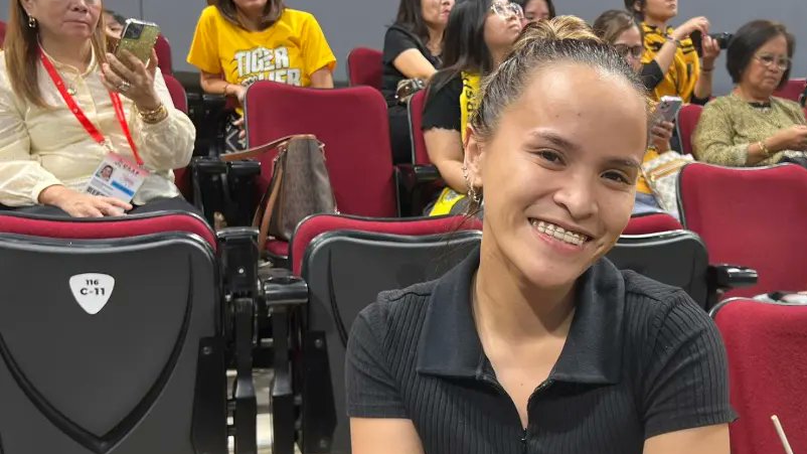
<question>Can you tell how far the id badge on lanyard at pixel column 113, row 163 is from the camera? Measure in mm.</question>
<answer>It's roughly 2347 mm from the lens.</answer>
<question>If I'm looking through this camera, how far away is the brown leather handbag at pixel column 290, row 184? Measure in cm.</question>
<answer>About 261.7 cm from the camera.</answer>
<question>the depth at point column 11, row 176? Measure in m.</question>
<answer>2.241 m.</answer>
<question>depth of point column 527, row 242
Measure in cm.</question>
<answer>Around 123.0 cm.</answer>
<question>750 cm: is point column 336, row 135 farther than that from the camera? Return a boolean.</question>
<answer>False</answer>
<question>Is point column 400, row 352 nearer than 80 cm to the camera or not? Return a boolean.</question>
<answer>False</answer>
